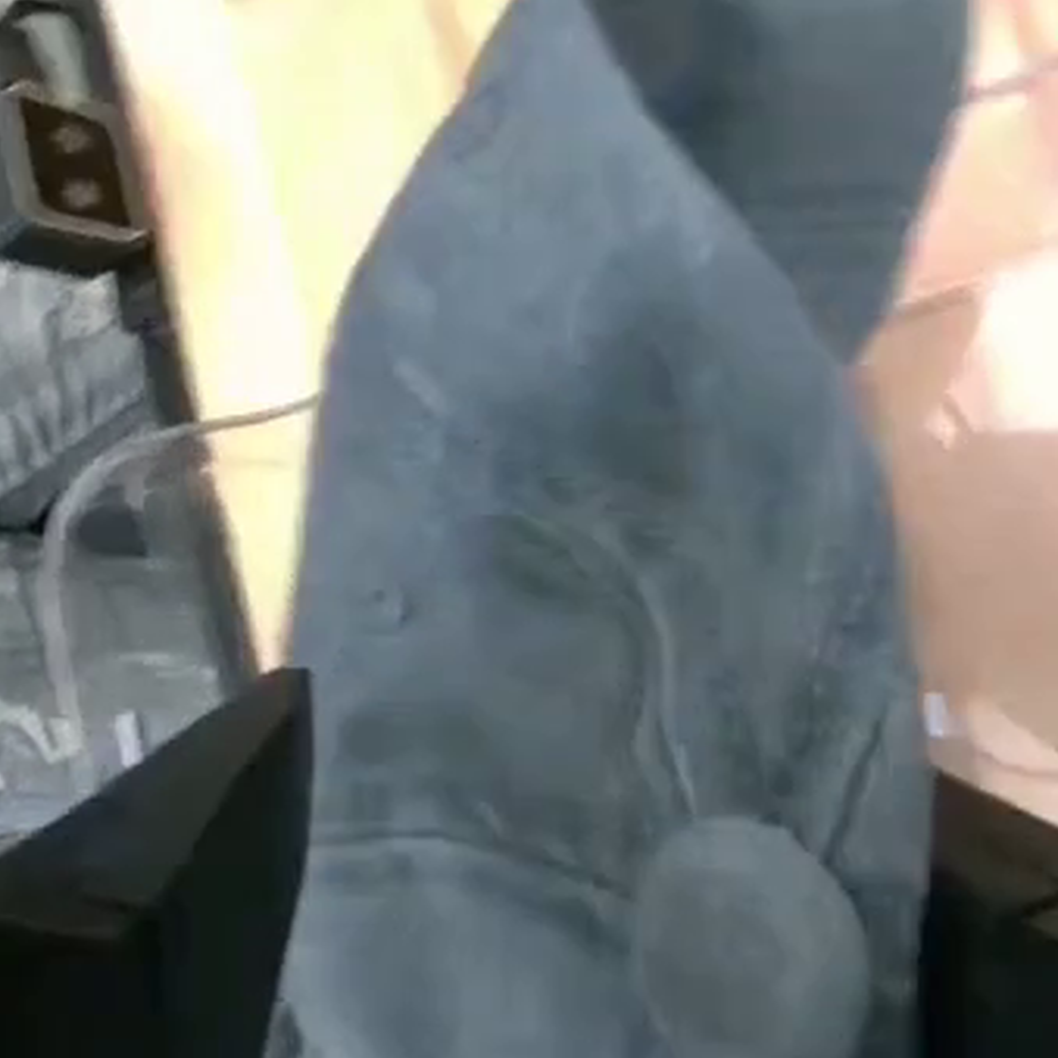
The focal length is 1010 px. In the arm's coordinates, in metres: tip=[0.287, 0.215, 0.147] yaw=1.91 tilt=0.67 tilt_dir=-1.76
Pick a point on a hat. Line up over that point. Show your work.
Hat: pixel (616, 591)
Where the gripper would land: (495, 704)
Error right in the picture ≈ 0.017 m
Error up in the picture ≈ 0.014 m
Picture right, in the arm's axes = (cos(yaw), sin(yaw)) = (cos(1.91), sin(1.91)) = (-0.333, 0.943)
Picture up, in the arm's axes = (-sin(yaw), cos(yaw)) = (-0.943, -0.333)
Move = error right * picture right + error up * picture up = 0.017 * (-0.333, 0.943) + 0.014 * (-0.943, -0.333) = (-0.019, 0.011) m
Target = tip + move = (0.287, 0.215) + (-0.019, 0.011) = (0.268, 0.226) m
Distance to move = sqrt((-0.019)^2 + 0.011^2) = 0.022 m
Already lined up (within 0.02 m)? 0.022 >= 0.02, so no
